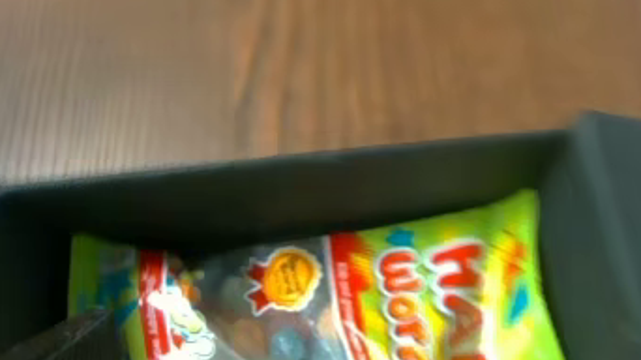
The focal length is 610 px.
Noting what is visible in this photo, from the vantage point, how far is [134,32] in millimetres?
302

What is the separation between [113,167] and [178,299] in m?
0.079

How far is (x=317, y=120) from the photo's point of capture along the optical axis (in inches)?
11.06

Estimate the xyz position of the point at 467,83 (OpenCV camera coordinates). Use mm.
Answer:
(71, -47, 285)

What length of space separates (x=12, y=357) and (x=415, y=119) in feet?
0.716

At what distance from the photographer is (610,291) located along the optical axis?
17.4 centimetres

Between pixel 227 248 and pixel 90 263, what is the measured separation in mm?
47

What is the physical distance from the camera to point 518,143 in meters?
0.189

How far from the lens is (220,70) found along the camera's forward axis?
0.293 meters

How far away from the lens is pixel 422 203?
22.5 cm

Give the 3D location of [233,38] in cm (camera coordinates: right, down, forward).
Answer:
(-4.1, -6.9, 29.9)

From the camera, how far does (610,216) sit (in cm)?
17.5

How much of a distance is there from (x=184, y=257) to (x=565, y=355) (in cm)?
14.4

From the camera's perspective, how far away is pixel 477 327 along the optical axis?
8.78 inches

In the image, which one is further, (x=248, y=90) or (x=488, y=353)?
(x=248, y=90)

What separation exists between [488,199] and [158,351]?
127mm

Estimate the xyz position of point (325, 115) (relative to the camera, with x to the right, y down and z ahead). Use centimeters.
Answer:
(0.3, -3.0, 28.2)

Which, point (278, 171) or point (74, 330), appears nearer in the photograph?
point (74, 330)

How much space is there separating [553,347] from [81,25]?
0.839 feet

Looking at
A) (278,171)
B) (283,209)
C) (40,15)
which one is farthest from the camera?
(40,15)

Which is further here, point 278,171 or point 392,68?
point 392,68

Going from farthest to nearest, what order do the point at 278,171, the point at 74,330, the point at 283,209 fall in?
the point at 283,209 → the point at 278,171 → the point at 74,330

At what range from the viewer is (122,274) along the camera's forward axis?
8.99 inches
